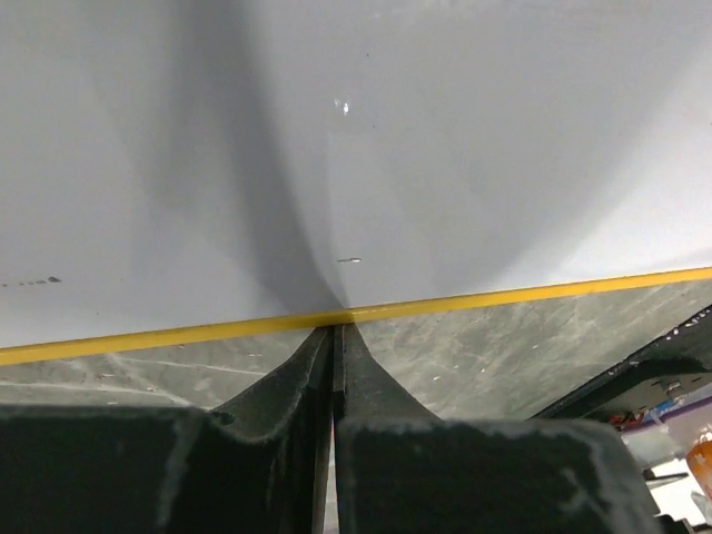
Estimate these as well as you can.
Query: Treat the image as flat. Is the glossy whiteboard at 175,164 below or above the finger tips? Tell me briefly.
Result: In the image, the glossy whiteboard at 175,164 is above the finger tips.
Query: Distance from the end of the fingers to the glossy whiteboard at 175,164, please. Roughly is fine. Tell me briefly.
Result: The glossy whiteboard at 175,164 is located 3 in from the end effector's fingertips.
